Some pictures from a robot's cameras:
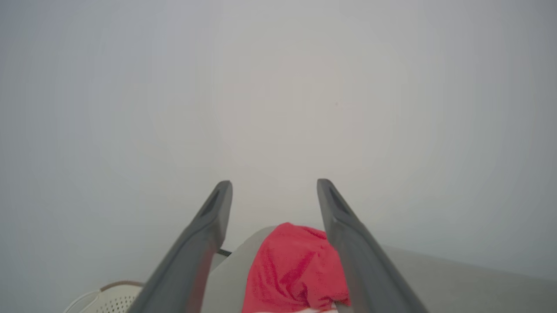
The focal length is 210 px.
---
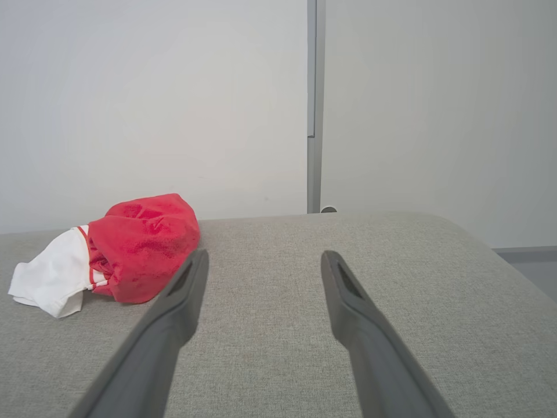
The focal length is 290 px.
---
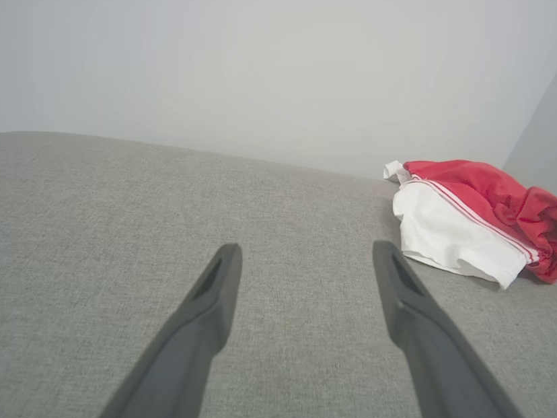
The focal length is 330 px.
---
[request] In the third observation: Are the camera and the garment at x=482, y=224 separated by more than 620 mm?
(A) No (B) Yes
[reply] (A) No
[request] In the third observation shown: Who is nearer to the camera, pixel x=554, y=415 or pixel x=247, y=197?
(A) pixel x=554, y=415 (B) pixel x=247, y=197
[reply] (A) pixel x=554, y=415
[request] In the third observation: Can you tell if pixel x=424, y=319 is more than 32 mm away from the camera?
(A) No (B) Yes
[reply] (B) Yes
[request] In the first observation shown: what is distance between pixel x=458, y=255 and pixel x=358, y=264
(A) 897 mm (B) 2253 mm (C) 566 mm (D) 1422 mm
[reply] (C) 566 mm
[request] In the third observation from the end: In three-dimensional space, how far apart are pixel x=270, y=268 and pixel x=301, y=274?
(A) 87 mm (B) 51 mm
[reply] (B) 51 mm
